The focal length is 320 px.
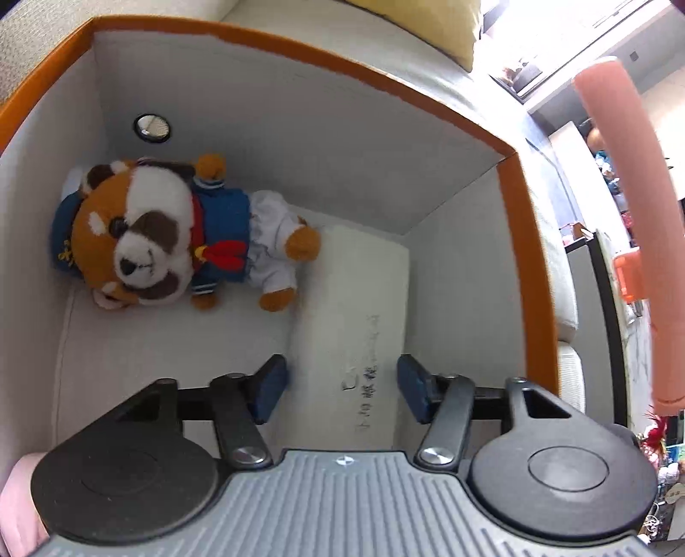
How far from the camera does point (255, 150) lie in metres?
0.148

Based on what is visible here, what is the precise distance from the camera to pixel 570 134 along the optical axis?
6.174 feet

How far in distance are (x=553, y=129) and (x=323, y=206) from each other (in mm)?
2884

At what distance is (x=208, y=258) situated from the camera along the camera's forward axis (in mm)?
126

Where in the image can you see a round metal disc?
(153, 127)

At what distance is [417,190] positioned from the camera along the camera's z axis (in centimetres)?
17.3

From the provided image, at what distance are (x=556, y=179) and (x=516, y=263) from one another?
2383mm

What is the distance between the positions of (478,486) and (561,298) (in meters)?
0.397

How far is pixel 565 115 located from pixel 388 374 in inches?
114.79

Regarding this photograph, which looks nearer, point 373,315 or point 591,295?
point 373,315

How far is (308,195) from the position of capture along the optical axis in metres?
0.180

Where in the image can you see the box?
(509, 206)

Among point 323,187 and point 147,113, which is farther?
point 323,187

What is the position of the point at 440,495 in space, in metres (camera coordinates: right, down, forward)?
(0.018, 0.039, 0.048)

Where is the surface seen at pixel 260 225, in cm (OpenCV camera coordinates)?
(-3.8, -2.8, 13.8)

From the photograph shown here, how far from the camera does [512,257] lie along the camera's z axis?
0.426ft

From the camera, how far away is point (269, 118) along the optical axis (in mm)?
131

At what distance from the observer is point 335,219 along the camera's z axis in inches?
7.75

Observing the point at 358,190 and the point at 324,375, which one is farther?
the point at 358,190
